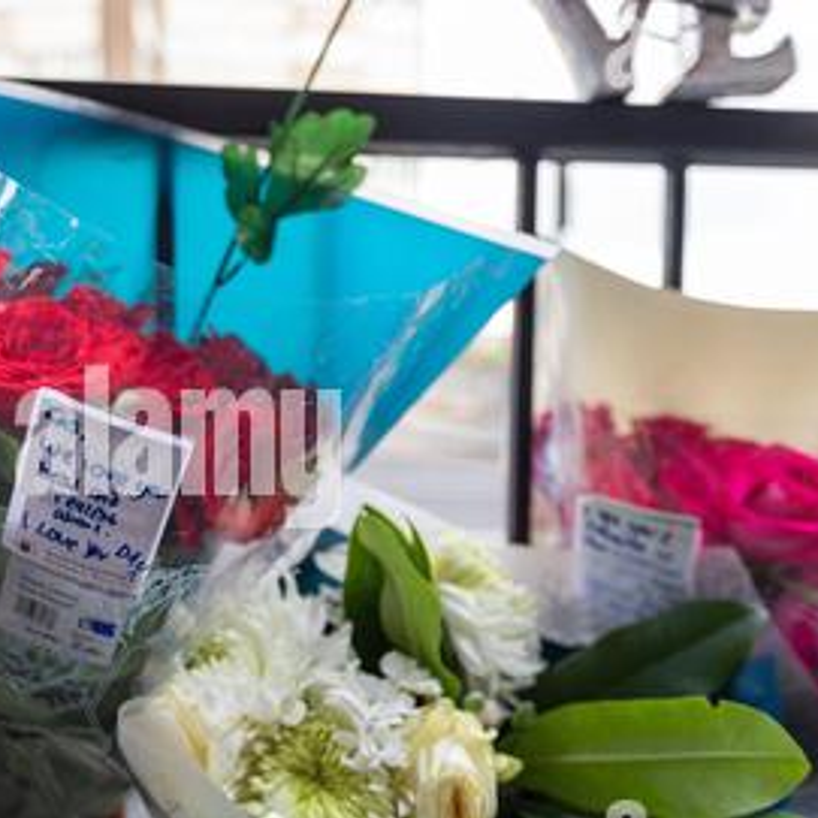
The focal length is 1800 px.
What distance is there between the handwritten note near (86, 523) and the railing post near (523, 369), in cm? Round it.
The straight-line distance between the handwritten note near (86, 523) and the railing post near (523, 369) is 43cm.
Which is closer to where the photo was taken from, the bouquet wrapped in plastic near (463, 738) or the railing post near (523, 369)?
The bouquet wrapped in plastic near (463, 738) and the railing post near (523, 369) differ in depth, and the closer of them is the bouquet wrapped in plastic.
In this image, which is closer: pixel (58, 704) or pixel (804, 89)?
Measured from the camera, the closer of pixel (58, 704) and pixel (804, 89) is pixel (58, 704).
